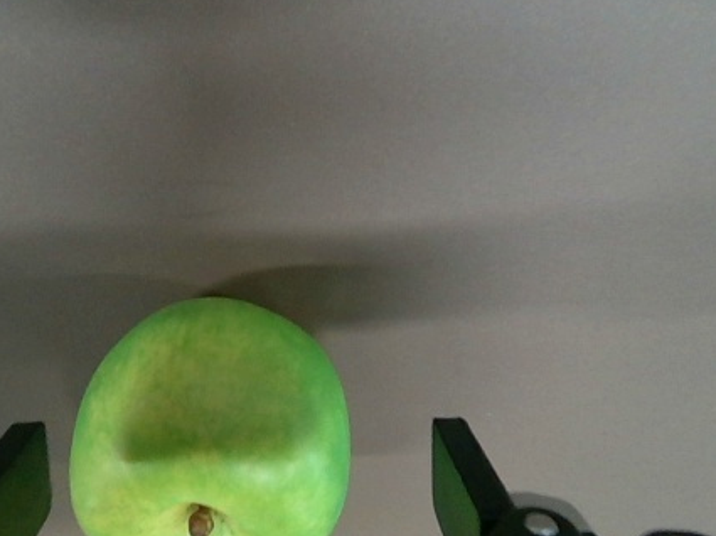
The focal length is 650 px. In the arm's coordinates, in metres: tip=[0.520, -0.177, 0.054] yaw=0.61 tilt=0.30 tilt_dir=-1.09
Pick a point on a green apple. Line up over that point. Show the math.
Green apple: pixel (218, 442)
Where the gripper would land: (242, 419)
Offset right in the picture ≈ -0.006 m
Offset up in the picture ≈ -0.003 m
Picture right, in the arm's axes = (cos(yaw), sin(yaw)) = (cos(0.61), sin(0.61)) = (0.820, 0.573)
Picture up, in the arm's axes = (-sin(yaw), cos(yaw)) = (-0.573, 0.820)
Move = offset right × picture right + offset up × picture up = -0.006 × (0.820, 0.573) + (-0.003) × (-0.573, 0.820) = (-0.003, -0.006) m
Target = tip + move = (0.520, -0.177) + (-0.003, -0.006) = (0.517, -0.183) m
Length of the move = √((-0.003)² + (-0.006)²) = 0.007 m
Lined up before the move (within 0.02 m)? 0.007 < 0.02, so yes
